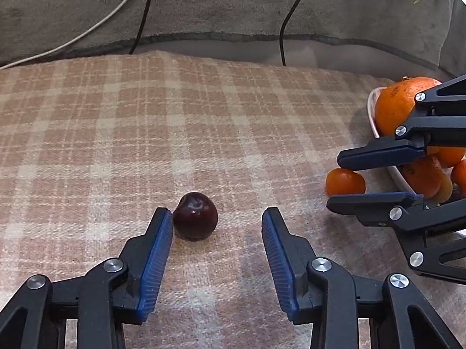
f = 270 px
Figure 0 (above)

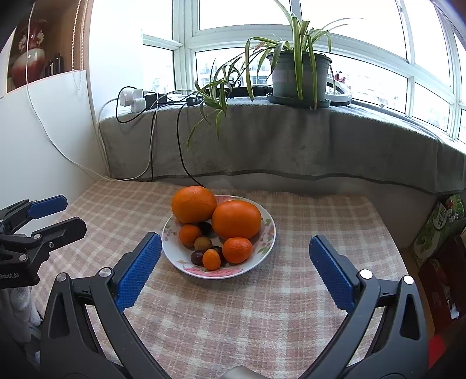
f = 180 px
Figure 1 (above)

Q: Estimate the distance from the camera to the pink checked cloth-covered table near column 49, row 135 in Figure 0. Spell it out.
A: fifteen centimetres
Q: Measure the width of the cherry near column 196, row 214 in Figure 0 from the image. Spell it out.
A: two centimetres
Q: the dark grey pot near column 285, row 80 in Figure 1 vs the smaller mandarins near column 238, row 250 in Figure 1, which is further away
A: the dark grey pot
